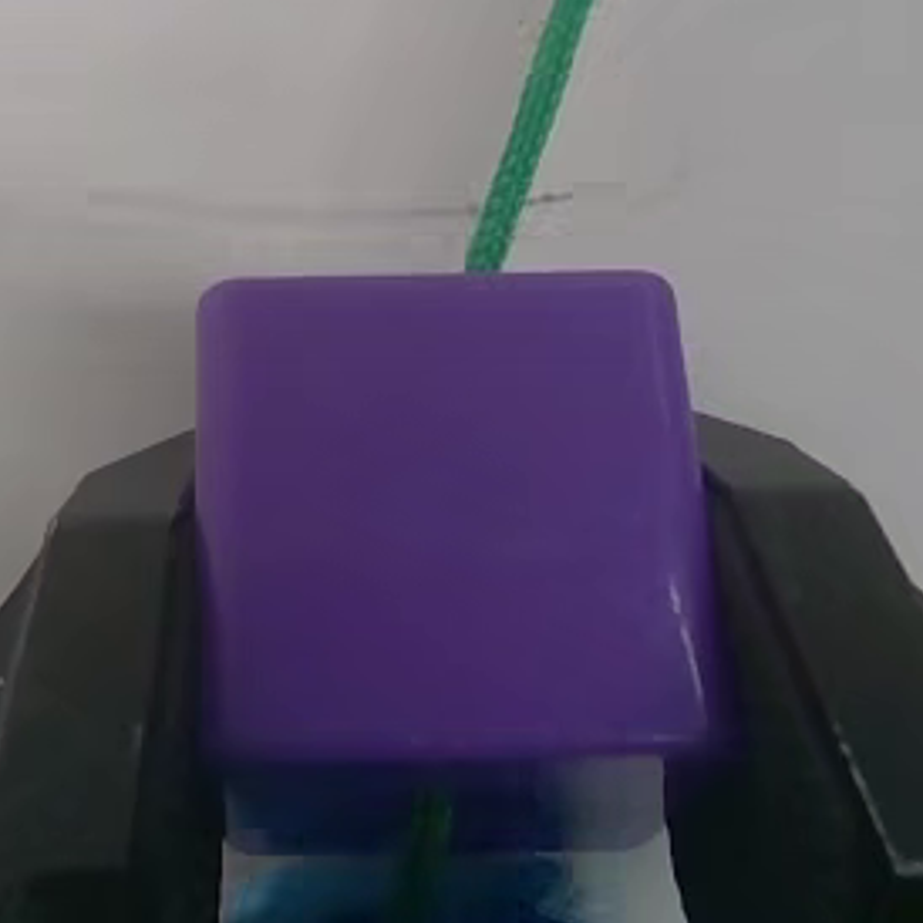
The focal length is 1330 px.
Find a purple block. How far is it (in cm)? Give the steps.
Position in the image: (449, 469)
Opposite edges: (200, 526), (702, 516)
Apparent size = √((702 − 200)² + (526 − 516)²) = 502 px
Actual size ≈ 2.8 cm
Depth = focal length × actual size ÷ apparent size = 1330 × 2.8 ÷ 502 = 7.4 cm
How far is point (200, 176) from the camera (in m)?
0.105
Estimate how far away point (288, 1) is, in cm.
10.5
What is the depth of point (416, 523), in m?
0.071
